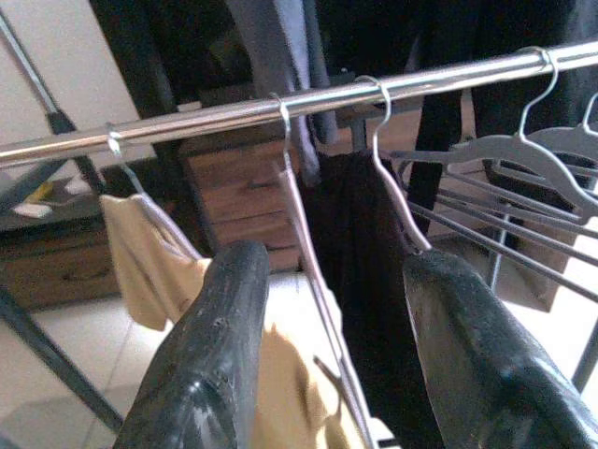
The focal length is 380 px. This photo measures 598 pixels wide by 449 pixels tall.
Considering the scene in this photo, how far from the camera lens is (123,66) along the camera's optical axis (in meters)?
0.882

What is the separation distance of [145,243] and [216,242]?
0.626 m

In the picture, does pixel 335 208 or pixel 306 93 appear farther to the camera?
pixel 335 208

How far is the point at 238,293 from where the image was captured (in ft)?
0.238

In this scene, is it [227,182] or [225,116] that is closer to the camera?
[225,116]

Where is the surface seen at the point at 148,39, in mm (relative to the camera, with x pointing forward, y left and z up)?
(860, 337, 422)

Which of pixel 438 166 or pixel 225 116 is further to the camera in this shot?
pixel 438 166

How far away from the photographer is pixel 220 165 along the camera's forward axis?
867mm

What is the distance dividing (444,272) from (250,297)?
0.041m

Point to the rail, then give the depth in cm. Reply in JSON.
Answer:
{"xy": [308, 100], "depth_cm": 30.2}

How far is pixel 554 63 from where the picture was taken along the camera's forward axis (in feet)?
0.953

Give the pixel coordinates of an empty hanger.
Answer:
(312,271)

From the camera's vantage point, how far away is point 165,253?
1.214ft

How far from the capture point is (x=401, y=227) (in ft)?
1.132

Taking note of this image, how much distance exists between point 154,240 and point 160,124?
0.118 metres

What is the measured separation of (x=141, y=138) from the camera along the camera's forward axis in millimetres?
310

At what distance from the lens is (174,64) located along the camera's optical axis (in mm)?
892

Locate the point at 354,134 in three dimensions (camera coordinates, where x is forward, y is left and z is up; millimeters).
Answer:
(840, -128, 202)

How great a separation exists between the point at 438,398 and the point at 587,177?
1.253ft
